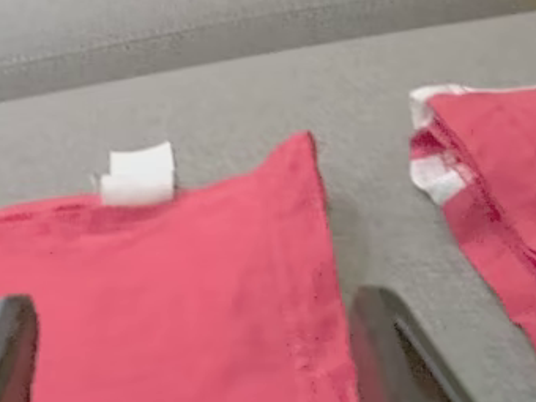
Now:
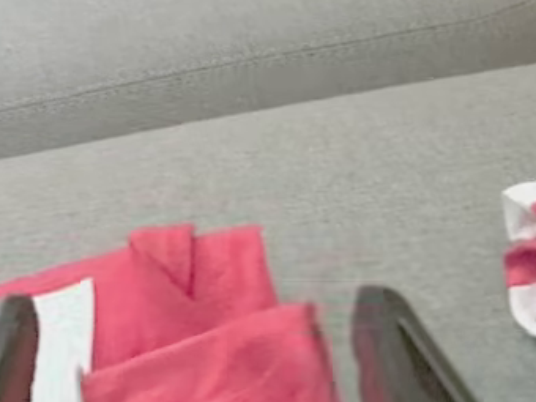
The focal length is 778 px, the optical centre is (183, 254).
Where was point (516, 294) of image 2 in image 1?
[414, 165]
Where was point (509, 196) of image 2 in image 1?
[413, 96]
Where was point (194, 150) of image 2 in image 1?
[190, 83]
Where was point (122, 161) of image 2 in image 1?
[131, 91]
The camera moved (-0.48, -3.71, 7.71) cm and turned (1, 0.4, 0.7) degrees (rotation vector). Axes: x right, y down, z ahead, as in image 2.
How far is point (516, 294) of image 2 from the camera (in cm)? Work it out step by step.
In image 1: (414, 165)
Lens distortion: small
Without the rotation = (414, 165) rotated by (-1, -0.4, -0.7) degrees = (407, 176)
Shift in y = 176 - 294 = -118 px
Pixels from centre = 176 - 254 = -78 px
Depth = (focal length · move down - pixels from centre · move ahead) / shift = (778 · (-3.71) - (-78) · 7.71) / (-118) = (-2886.38 - (-601.38)) / (-118) = -2285 / (-118) = 19.4 cm
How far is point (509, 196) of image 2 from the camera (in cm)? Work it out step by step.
In image 1: (413, 96)
Lens distortion: small
Without the rotation = (413, 96) rotated by (-1, -0.4, -0.7) degrees = (404, 108)
Shift in x = 404 - 509 = -105 px
Pixels from centre = 404 - 183 = 221 px
Depth = (focal length · move right - pixels from centre · move ahead) / shift = (778 · (-0.48) - 221 · 7.71) / (-105) = (-373.44 - 1703.91) / (-105) = -2077.35 / (-105) = 19.8 cm
